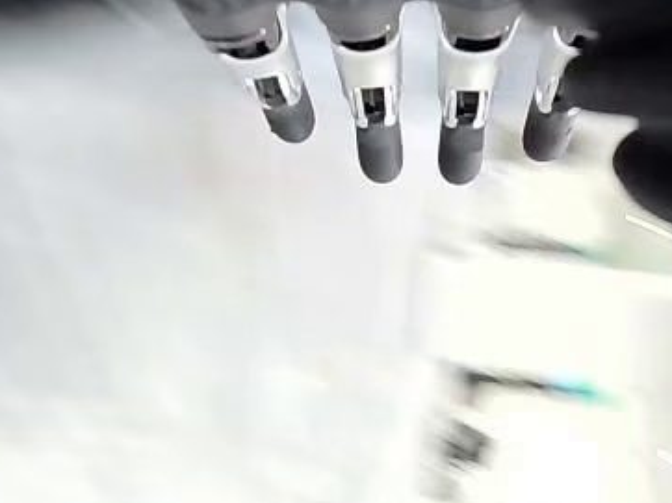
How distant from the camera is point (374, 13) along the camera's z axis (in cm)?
10.9

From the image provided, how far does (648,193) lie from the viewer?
7.2cm

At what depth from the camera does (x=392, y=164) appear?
0.560ft

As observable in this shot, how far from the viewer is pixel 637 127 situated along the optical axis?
0.250 feet

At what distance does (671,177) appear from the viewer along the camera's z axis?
2.68 inches

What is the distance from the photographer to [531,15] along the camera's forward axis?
3.25 inches
